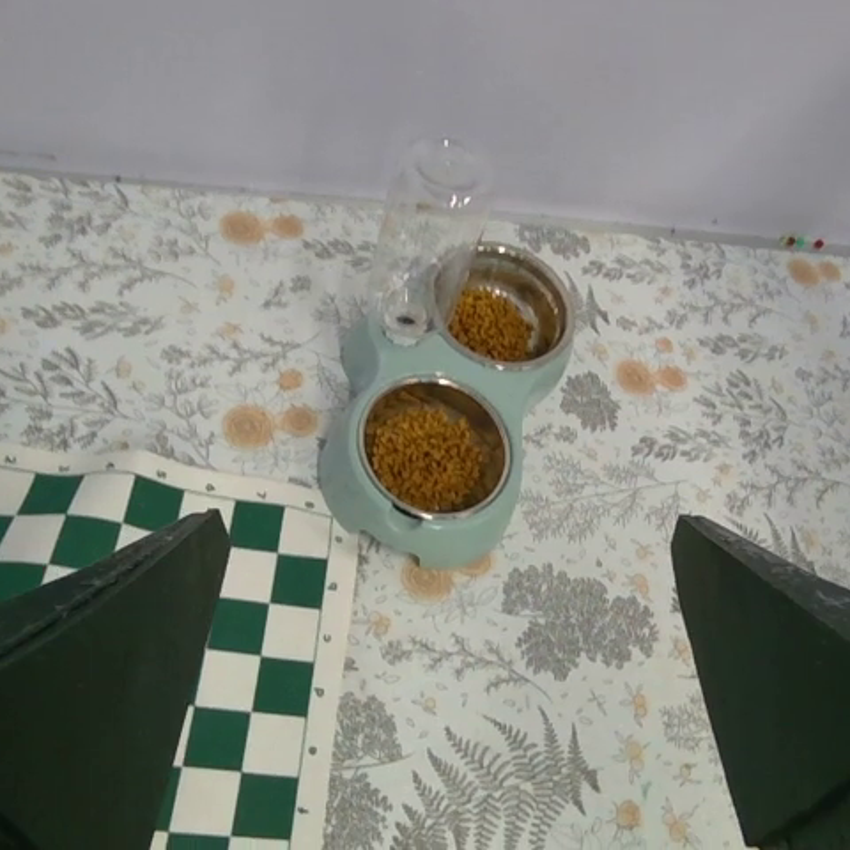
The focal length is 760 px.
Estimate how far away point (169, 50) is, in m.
0.59
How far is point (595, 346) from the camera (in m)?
0.73
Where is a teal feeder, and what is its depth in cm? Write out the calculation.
Pixel: (434, 372)
Opposite edges: (342, 360), (522, 425)
Apparent size = √((522 − 342)² + (425 − 360)²) = 191 px
Physical size ≈ 16.3 cm
Depth = focal length × physical size ÷ apparent size = 760 × 16.3 ÷ 191 = 64.9 cm
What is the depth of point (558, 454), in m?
0.67
